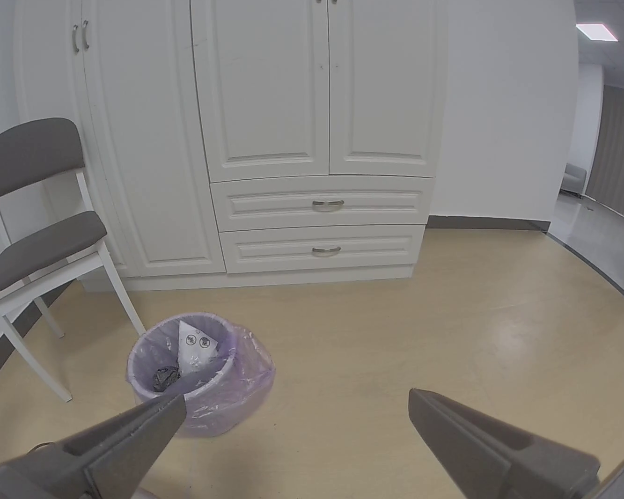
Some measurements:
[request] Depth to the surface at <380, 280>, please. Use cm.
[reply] 105cm or so.
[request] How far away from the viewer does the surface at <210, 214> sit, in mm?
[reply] About 820mm.
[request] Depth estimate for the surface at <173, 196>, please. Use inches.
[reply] The depth is 30in.
